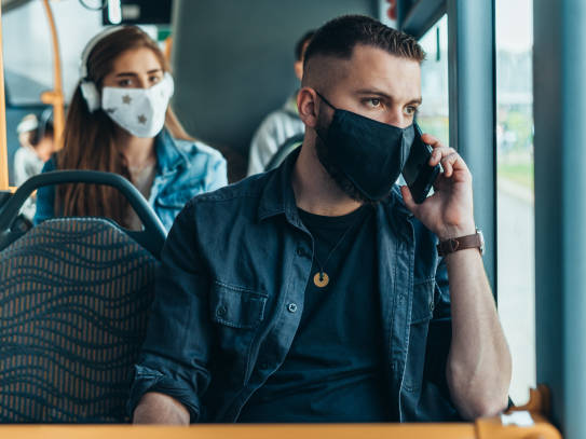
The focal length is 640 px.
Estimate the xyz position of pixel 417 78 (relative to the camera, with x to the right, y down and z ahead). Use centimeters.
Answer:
(28, -32, 142)

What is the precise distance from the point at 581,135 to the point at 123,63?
2.01m

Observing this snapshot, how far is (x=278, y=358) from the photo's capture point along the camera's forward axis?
1.36 meters

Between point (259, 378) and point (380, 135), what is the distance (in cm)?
58

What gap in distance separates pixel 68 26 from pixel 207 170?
647 centimetres

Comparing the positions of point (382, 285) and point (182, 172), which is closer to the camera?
point (382, 285)

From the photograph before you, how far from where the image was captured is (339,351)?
54.1 inches

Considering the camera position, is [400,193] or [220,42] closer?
[400,193]

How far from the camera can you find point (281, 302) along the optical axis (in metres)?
1.38

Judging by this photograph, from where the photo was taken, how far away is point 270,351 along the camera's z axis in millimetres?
1363

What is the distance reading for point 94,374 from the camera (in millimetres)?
1487

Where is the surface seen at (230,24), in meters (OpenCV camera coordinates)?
(-0.50, -1.55, 5.09)

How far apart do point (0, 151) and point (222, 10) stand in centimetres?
342

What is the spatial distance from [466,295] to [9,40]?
8.64 metres

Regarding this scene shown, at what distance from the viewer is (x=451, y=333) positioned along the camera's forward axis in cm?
142

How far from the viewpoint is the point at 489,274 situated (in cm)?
181

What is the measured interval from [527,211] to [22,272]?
1113 millimetres

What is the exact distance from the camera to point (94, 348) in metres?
1.49

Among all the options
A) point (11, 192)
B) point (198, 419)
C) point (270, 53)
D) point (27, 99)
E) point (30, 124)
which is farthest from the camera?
point (27, 99)

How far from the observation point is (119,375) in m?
1.49

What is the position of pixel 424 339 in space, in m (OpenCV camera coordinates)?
(0.29, 0.27, 1.42)

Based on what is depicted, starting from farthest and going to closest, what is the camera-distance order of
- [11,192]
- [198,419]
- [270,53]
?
[270,53] → [11,192] → [198,419]

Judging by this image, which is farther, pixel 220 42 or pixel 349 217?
pixel 220 42
